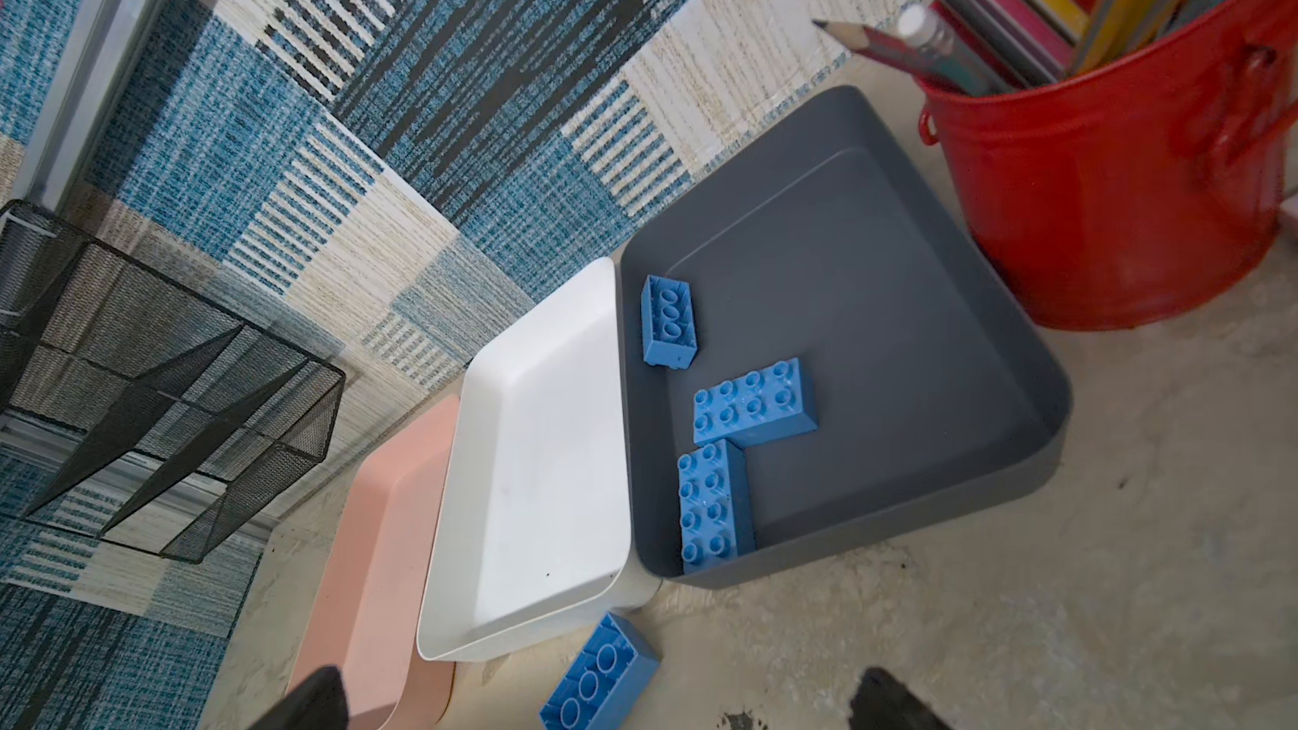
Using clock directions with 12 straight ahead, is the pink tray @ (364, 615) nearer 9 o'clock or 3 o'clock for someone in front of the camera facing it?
3 o'clock

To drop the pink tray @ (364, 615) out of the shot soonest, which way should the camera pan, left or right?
right

